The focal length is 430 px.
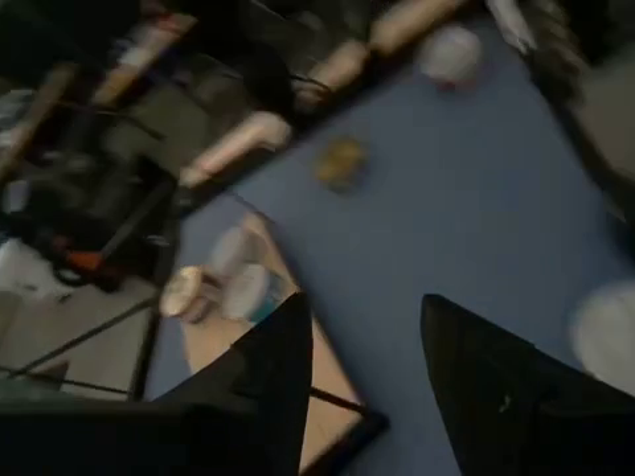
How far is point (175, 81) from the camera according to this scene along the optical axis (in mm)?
3409

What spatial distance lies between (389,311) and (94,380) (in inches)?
109.92

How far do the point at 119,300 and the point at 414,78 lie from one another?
294.9 cm

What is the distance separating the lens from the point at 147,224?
2.664m

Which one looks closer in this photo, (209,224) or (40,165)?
(209,224)

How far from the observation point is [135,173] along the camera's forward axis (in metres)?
2.661

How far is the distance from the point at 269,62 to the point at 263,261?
1.081 feet

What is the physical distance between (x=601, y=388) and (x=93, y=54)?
16.155 ft

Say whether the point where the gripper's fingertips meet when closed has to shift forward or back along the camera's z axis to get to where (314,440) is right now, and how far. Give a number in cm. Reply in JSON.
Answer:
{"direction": "forward", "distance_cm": 31.0}

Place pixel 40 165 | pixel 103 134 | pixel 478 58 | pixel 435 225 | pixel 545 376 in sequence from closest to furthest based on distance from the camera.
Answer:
pixel 545 376 → pixel 435 225 → pixel 478 58 → pixel 40 165 → pixel 103 134

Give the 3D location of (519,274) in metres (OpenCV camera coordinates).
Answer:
(0.200, 0.036, 0.417)

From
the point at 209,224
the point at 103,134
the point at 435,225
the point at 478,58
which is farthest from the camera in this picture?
the point at 103,134

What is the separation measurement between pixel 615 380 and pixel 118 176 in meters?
2.947

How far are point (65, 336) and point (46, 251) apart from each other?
0.735m

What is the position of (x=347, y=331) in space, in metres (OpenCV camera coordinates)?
(0.037, 0.114, 0.522)

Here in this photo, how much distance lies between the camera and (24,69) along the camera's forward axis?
4088 mm

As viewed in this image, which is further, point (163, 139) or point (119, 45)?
point (163, 139)

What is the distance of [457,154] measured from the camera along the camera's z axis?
1.819 ft

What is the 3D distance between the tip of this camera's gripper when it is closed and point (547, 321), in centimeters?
33.7

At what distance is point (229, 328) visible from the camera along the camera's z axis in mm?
603

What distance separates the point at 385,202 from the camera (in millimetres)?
595

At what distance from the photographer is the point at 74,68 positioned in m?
3.865

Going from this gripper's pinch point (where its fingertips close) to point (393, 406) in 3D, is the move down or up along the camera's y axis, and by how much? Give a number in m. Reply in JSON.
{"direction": "down", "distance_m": 0.153}

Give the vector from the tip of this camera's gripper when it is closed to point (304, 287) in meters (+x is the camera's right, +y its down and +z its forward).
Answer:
(-0.031, 0.051, 0.503)

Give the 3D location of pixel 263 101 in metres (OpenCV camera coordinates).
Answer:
(-0.090, -0.232, 0.732)

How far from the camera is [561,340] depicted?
1.191 feet

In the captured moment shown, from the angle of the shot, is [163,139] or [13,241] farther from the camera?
[163,139]
